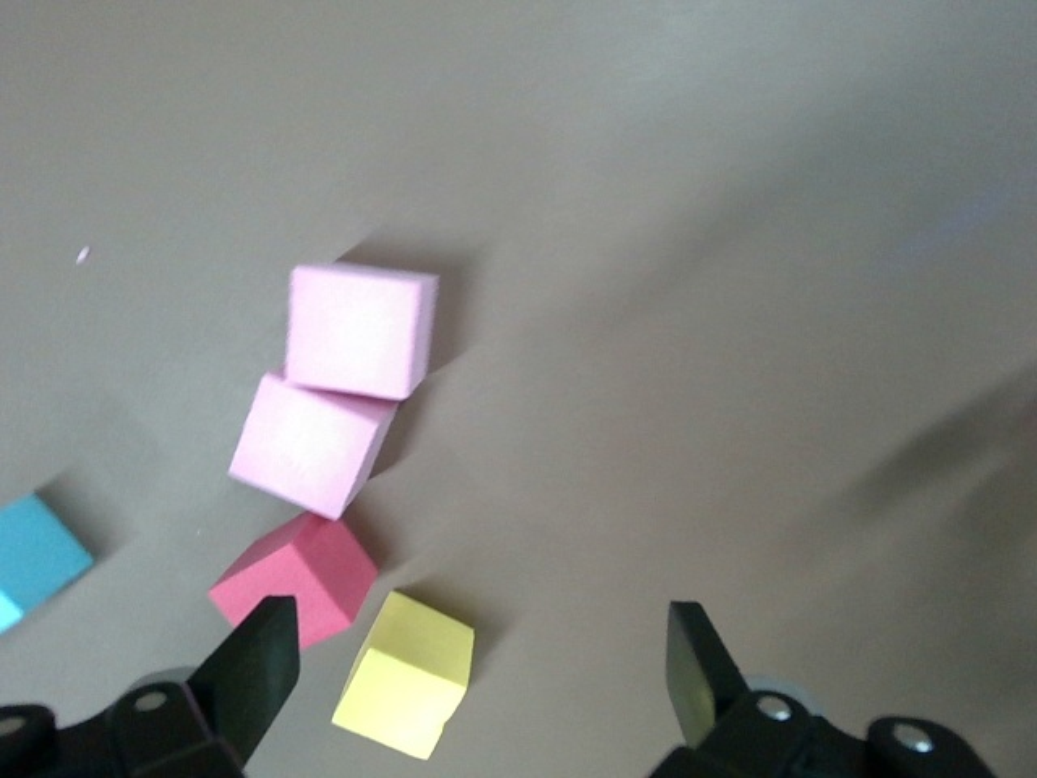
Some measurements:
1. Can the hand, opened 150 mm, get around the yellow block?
yep
